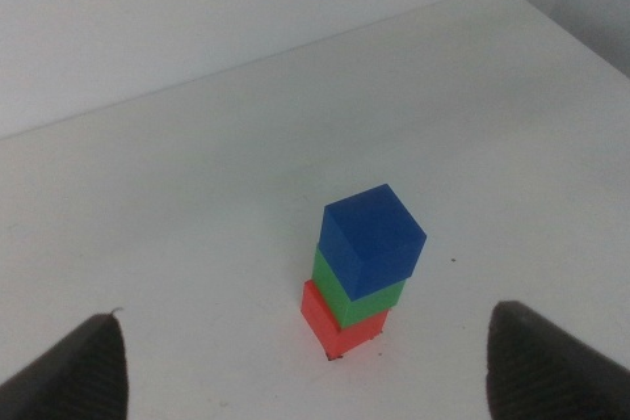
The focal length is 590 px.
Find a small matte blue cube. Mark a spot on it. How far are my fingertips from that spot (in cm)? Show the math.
Where the fingertips would meet: at (308, 353), depth ≈ 11.9 cm
Small matte blue cube: at (372, 243), depth ≈ 38.4 cm
Forward = object depth - fingertip depth = 38.4 - 11.9 = 26.5 cm
Right of the fingertips ≈ 5.0 cm
Down from the fingertips ≈ -0.2 cm
Total distance = √(forward² + right² + down²) = √(26.5² + 5.0² + (-0.2)²) = 27.0 cm
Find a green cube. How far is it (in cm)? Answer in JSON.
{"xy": [351, 310], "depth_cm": 42.9}
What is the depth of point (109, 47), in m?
0.623
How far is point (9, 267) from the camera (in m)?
0.533
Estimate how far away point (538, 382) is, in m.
0.098
